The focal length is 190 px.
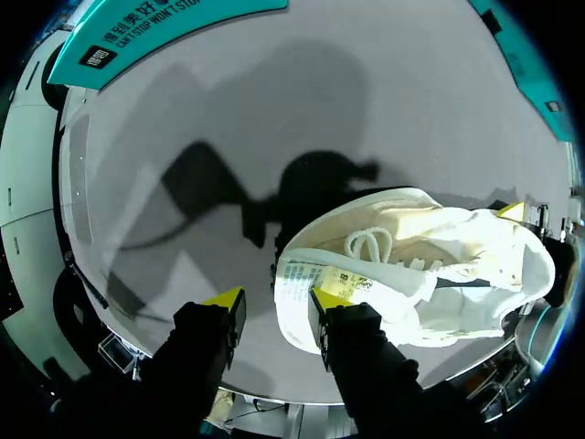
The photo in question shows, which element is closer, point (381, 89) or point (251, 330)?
point (381, 89)

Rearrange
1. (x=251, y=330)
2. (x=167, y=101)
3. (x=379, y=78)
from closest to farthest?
(x=379, y=78) → (x=167, y=101) → (x=251, y=330)

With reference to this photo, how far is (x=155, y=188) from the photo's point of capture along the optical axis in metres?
0.187

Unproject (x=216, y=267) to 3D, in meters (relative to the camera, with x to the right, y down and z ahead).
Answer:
(-0.075, 0.052, 0.195)

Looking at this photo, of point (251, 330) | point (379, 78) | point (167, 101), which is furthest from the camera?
point (251, 330)

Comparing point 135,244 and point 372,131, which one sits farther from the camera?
point 135,244

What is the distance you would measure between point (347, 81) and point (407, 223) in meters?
0.137

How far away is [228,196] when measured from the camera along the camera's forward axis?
17.5 cm

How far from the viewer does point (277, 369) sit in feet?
0.746

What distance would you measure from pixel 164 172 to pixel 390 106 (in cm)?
23.8

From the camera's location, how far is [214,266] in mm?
195

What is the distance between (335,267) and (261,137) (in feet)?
0.399

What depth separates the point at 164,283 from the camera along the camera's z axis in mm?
218

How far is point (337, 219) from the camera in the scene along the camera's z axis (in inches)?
5.82

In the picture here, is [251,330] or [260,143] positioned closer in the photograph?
[260,143]

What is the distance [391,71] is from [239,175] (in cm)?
18.1

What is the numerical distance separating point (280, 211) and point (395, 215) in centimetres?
10.2

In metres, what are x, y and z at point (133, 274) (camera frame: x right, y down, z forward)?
(-0.244, 0.090, 0.229)

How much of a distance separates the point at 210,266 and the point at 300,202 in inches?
4.69

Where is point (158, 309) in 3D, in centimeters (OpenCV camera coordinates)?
(-20.5, 14.6, 23.7)

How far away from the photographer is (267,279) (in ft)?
0.618

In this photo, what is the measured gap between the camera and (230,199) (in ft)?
0.576

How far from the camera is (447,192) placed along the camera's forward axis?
5.54 inches
